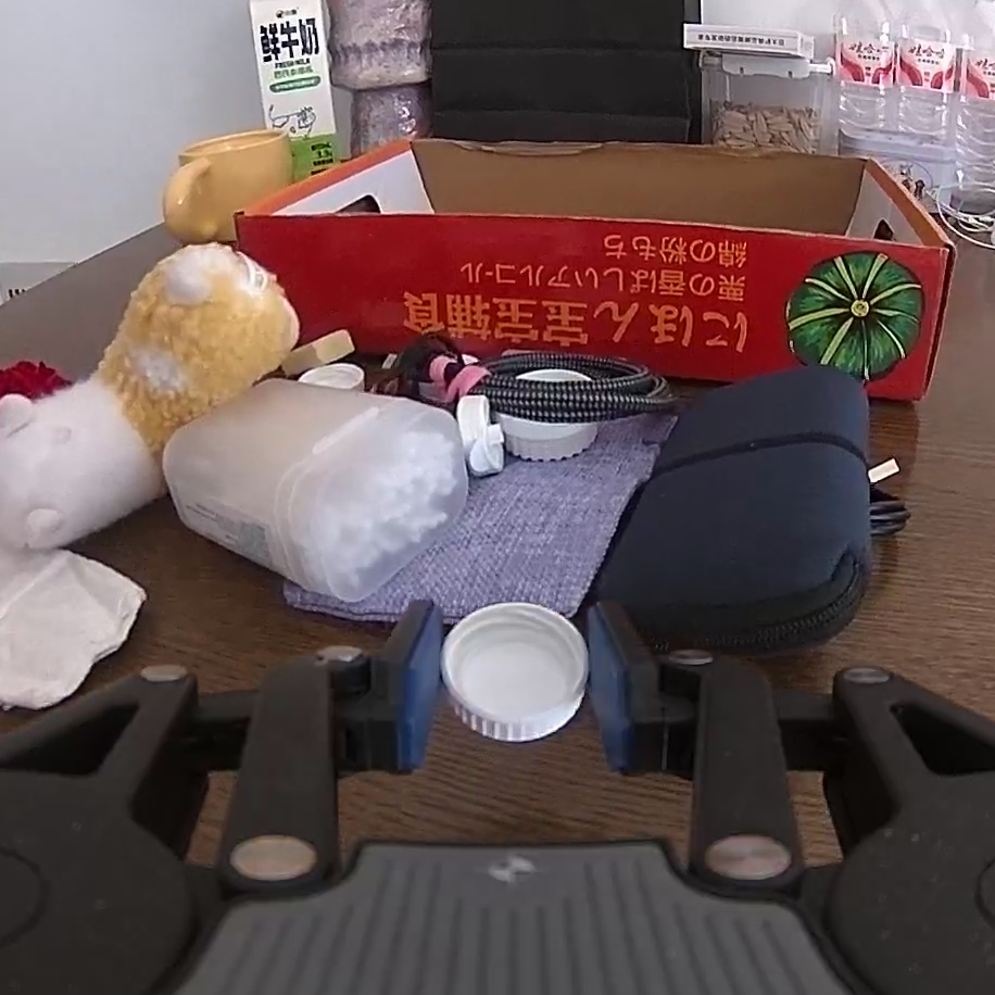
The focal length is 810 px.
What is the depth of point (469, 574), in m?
0.224
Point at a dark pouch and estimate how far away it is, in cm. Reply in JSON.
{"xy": [739, 545], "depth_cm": 19.3}
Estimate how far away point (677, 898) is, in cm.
5.1
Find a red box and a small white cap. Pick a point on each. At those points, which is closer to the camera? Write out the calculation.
Red box: at (690, 261), depth ≈ 31.8 cm
Small white cap: at (515, 663), depth ≈ 12.8 cm
Depths: 12.8 < 31.8
Closer: small white cap
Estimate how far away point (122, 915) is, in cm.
4.5
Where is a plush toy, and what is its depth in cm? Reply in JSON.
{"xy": [68, 462], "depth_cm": 23.9}
